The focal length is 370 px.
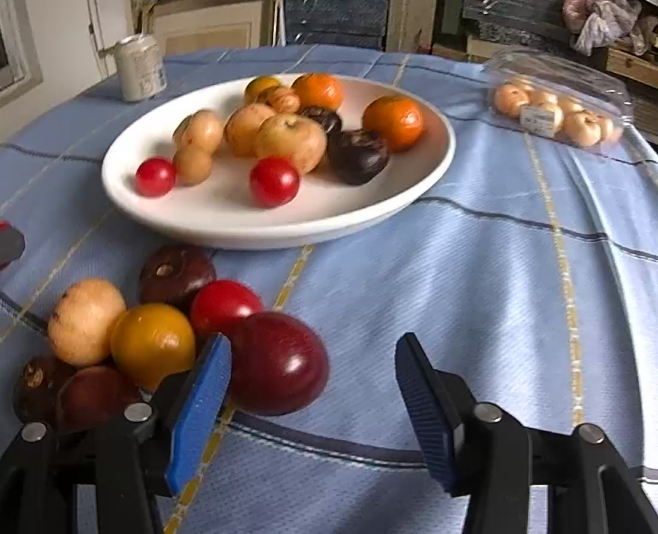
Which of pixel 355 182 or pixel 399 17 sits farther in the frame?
pixel 399 17

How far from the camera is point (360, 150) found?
0.758ft

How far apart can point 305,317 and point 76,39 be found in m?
1.549

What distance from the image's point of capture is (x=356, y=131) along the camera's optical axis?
246mm

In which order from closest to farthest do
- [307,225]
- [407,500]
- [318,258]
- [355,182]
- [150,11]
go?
1. [407,500]
2. [307,225]
3. [318,258]
4. [355,182]
5. [150,11]

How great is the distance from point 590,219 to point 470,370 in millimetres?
174

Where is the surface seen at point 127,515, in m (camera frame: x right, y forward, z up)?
(-0.032, 0.043, -0.041)

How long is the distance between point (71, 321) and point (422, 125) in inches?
10.04

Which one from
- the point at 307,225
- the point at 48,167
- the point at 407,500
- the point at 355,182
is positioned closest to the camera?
the point at 407,500

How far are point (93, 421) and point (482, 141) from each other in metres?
0.347

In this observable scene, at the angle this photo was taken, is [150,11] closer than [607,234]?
No

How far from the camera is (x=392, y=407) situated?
144mm

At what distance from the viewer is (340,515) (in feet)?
0.368

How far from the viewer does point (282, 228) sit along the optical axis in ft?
0.536

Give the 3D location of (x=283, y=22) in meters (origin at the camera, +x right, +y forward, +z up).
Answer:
(-0.162, 1.147, 0.908)

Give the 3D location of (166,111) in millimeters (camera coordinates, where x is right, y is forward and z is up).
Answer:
(-148, 292, 142)

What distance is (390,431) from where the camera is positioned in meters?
0.136

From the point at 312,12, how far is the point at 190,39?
0.489m

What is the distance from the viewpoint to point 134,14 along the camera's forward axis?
115.8cm

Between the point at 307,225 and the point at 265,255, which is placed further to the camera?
the point at 265,255

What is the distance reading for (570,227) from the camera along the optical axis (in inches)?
8.68

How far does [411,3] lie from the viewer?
1.014 meters

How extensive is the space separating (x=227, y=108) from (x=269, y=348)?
11.16 inches
